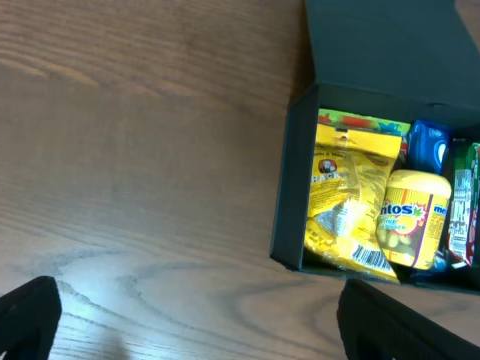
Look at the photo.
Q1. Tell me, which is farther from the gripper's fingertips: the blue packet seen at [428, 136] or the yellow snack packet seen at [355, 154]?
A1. blue packet

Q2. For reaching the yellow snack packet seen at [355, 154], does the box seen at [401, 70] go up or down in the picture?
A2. down

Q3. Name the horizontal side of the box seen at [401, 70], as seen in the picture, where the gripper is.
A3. left

